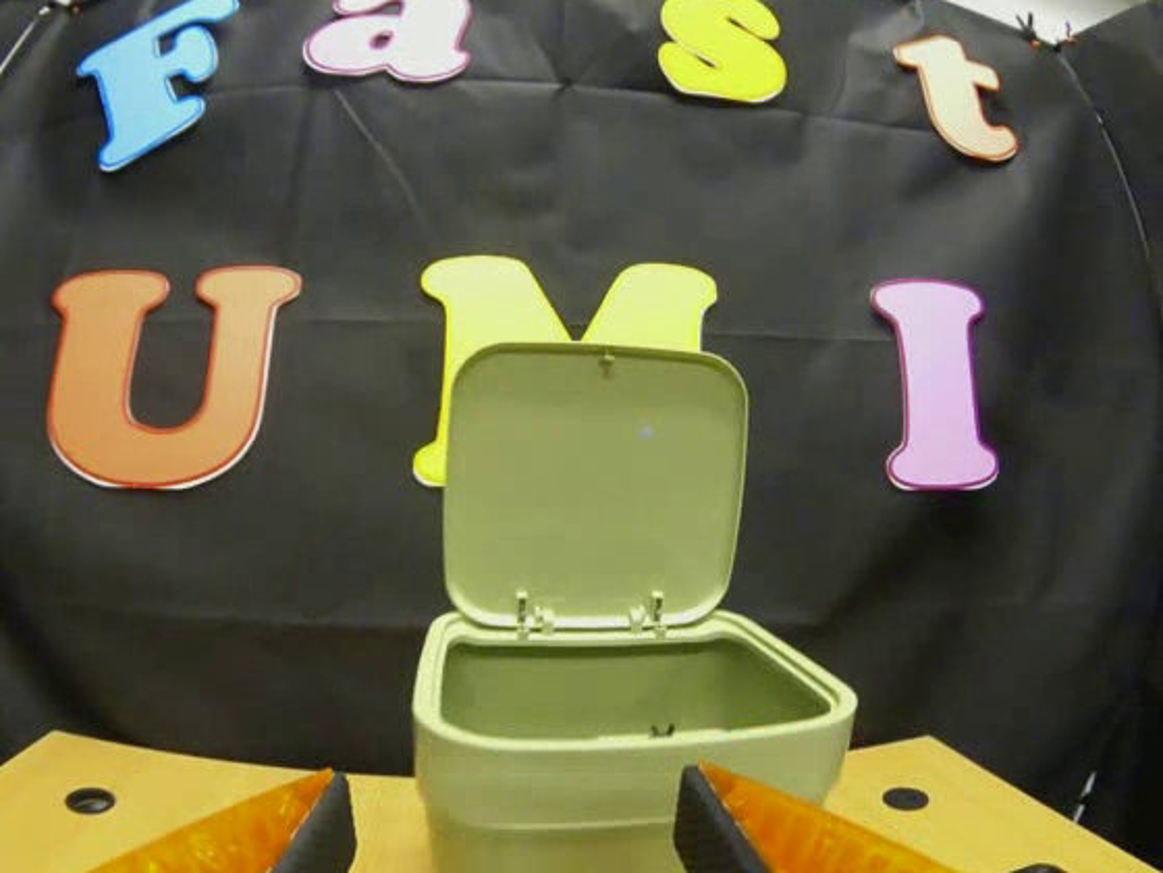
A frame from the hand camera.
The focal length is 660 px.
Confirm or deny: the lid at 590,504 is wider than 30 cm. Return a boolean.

false

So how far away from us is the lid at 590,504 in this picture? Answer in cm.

39.7 cm

